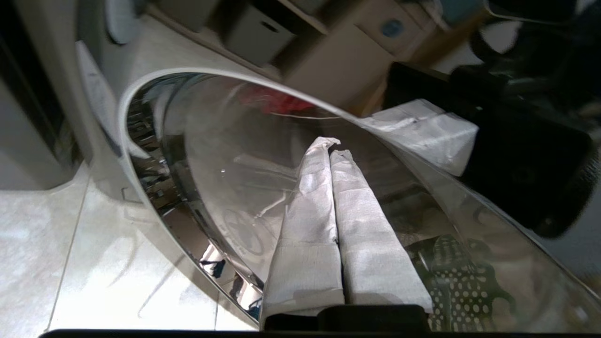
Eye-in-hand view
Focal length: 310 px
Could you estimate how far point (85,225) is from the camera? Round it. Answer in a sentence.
Seen from the camera, point (85,225) lies at a depth of 72 centimeters.
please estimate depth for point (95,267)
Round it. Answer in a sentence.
The range from the camera to point (95,267) is 70 centimeters.
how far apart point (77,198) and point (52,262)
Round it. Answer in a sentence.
Measured point to point, point (77,198) and point (52,262) are 15 centimeters apart.
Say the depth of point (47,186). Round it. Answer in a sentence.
The depth of point (47,186) is 68 centimeters.
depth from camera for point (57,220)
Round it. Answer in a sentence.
The camera sees point (57,220) at a depth of 70 centimeters.
